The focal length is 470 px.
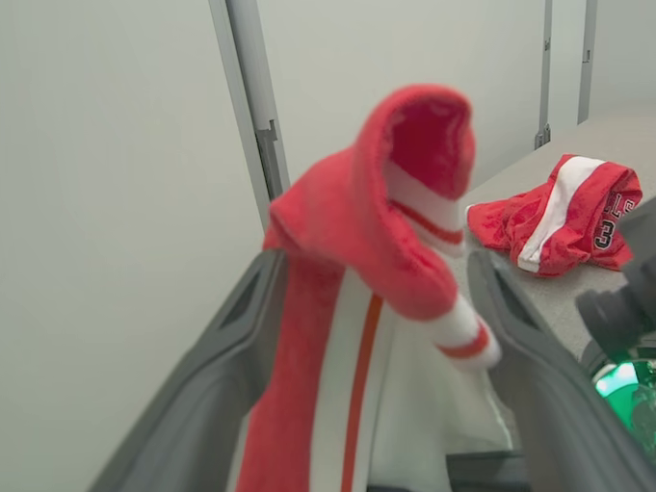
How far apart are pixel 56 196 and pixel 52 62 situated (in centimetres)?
15.1

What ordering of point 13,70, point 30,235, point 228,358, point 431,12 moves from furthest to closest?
point 431,12, point 30,235, point 13,70, point 228,358

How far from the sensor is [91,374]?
0.672 m

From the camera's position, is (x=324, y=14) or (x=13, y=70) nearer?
(x=13, y=70)

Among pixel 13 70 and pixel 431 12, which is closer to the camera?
pixel 13 70

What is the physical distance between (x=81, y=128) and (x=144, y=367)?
1.134ft

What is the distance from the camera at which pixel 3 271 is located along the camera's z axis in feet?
1.870

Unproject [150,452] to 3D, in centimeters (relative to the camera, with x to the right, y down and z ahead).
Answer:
(-2.4, 2.8, 6.8)

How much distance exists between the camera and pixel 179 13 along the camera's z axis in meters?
0.626

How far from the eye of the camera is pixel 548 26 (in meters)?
1.270

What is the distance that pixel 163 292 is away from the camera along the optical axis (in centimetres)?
71.6

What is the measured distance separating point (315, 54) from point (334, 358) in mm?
751

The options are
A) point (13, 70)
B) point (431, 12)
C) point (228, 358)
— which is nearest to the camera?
point (228, 358)

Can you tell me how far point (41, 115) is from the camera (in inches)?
21.82

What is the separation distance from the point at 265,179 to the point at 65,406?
16.54 inches

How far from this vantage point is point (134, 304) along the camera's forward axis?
691 millimetres

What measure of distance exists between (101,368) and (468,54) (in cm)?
95.7

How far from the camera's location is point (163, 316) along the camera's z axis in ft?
2.386

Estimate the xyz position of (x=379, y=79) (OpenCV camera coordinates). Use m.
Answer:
(0.098, -0.322, 0.892)

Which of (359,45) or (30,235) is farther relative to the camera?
(359,45)

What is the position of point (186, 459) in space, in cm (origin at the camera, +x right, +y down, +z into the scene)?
(-1.9, 2.9, 6.7)

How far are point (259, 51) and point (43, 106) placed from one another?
0.301 meters

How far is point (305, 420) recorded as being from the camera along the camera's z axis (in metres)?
0.117
